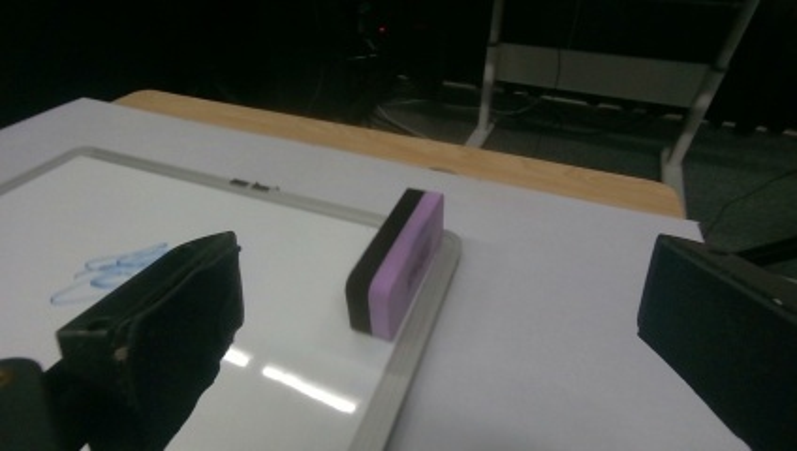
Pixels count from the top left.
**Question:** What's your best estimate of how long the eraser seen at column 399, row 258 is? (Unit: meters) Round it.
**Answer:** 0.11 m

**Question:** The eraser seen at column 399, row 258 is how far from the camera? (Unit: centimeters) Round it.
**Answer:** 25 cm

